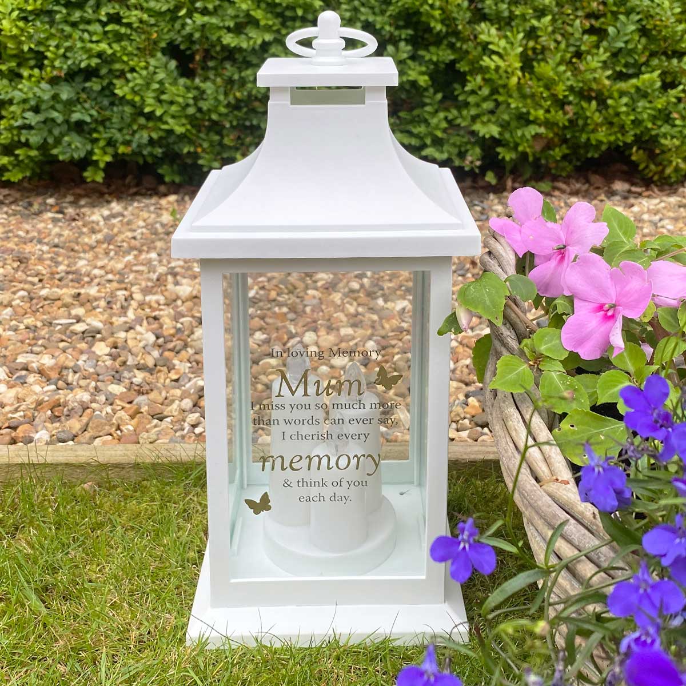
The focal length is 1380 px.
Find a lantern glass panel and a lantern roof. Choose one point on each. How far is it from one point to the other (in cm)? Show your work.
Lantern glass panel: at (327, 425), depth ≈ 75.7 cm
Lantern roof: at (328, 171), depth ≈ 71.7 cm
Offset across the image ≈ 13.5 cm
Depth offset = 75.7 - 71.7 = 4.0 cm
Total distance = √(offset across the image² + depth offset²) = √(13.5² + 4.0²) = 14.1 cm
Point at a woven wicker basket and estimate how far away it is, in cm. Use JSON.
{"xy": [541, 460], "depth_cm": 68.1}
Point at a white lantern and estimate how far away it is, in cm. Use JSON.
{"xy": [325, 362], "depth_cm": 74.2}
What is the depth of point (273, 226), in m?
0.70
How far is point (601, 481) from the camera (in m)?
0.58
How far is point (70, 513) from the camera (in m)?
0.91
